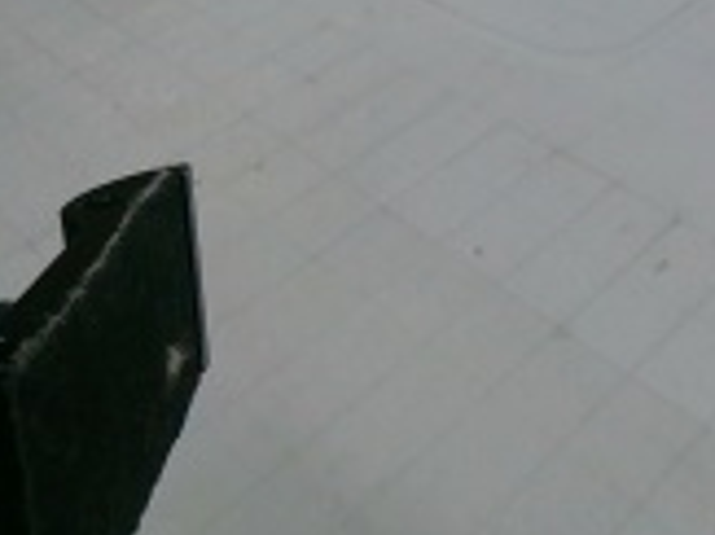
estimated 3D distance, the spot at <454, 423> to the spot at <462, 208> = 6cm
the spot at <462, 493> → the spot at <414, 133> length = 11cm
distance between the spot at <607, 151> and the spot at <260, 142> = 10cm
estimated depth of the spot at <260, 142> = 27cm
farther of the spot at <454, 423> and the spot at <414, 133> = The spot at <414, 133>
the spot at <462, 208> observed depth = 25cm
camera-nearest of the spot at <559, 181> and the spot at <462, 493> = The spot at <462, 493>
